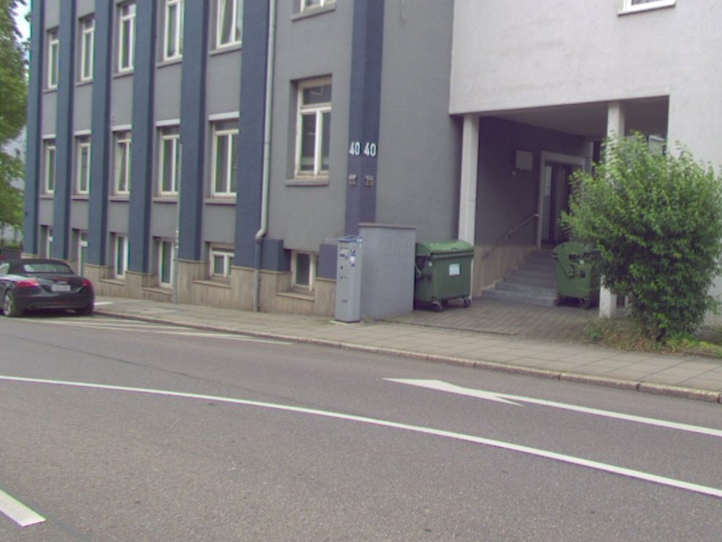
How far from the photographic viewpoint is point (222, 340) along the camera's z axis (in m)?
13.7

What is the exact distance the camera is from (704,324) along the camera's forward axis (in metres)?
10.2

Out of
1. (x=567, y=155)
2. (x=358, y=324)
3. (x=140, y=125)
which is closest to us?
(x=358, y=324)

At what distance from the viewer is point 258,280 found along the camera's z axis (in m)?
17.8

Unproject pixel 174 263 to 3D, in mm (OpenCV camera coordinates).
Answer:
(-4975, -224, 20838)

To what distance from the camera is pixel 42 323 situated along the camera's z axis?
17.1m

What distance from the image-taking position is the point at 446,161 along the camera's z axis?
55.2 ft

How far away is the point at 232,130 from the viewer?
20915 millimetres

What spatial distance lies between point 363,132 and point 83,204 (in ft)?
47.7

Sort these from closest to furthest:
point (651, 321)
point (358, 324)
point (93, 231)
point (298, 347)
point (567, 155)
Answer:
1. point (651, 321)
2. point (298, 347)
3. point (358, 324)
4. point (567, 155)
5. point (93, 231)

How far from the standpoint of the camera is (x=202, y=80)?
65.3 feet

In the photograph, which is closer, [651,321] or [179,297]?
[651,321]

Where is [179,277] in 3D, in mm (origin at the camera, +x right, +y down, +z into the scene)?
(-4795, 152, 20674)

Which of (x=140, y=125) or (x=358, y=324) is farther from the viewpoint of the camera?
(x=140, y=125)

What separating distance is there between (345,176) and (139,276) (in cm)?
946

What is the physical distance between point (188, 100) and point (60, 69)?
367 inches

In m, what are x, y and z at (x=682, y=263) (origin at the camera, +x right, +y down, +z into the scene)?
(4.56, -0.09, 9.86)

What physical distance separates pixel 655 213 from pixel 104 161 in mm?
19423

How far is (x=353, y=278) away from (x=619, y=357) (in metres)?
6.09

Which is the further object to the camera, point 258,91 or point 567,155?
point 567,155

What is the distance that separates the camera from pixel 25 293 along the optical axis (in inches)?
713

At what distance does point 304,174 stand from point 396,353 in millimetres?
7159

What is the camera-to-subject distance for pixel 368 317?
14.9 metres
